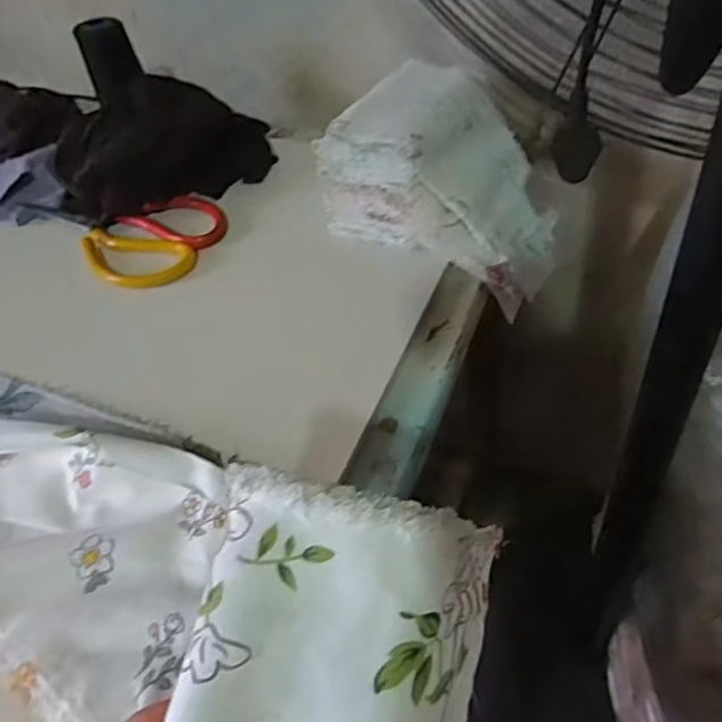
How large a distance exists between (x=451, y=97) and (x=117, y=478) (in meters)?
0.369

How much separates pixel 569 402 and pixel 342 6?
0.514m

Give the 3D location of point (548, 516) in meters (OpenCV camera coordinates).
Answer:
(0.263, 0.214, 0.878)

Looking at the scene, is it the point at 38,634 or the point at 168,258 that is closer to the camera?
the point at 38,634

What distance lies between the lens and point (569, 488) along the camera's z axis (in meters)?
0.852

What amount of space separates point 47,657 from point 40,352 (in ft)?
0.740

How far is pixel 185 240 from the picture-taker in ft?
1.799

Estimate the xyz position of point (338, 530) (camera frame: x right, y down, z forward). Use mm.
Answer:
(-6, 57, 226)

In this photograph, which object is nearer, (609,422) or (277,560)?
(277,560)

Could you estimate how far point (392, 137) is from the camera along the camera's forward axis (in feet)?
1.534

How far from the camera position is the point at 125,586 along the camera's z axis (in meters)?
0.354

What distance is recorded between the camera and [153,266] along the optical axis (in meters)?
0.534

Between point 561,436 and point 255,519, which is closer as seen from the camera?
point 255,519

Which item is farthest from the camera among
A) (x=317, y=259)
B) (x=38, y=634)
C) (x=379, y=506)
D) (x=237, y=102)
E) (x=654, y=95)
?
(x=237, y=102)

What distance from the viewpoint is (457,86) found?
0.531 metres

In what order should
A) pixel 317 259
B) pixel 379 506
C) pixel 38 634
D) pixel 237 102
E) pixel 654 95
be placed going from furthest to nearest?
pixel 237 102 → pixel 317 259 → pixel 654 95 → pixel 38 634 → pixel 379 506

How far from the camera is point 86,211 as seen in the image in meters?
0.580

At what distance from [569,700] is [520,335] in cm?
47.2

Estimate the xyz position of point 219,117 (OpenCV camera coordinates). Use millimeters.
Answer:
(-120, -216, 595)

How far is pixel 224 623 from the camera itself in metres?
0.226

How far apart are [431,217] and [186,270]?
19.4cm

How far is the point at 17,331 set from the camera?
0.506m

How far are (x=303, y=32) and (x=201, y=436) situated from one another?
1.405ft
